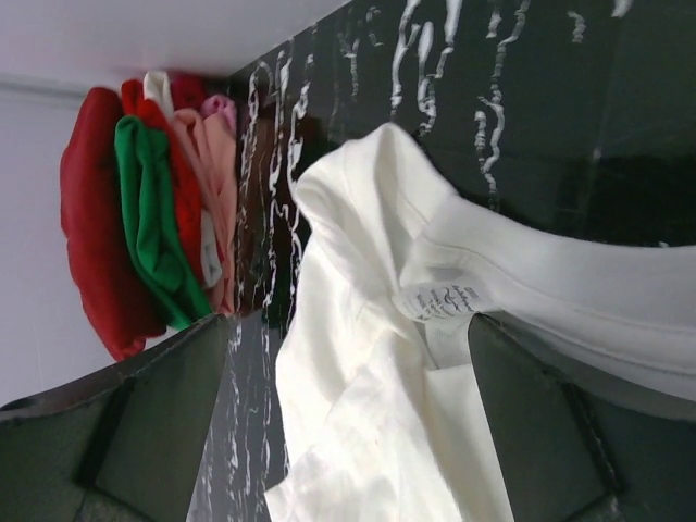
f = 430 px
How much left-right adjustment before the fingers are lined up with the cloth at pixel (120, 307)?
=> left 193 millimetres
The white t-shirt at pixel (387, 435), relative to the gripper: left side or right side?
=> right
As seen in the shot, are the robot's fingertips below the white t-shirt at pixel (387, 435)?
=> no
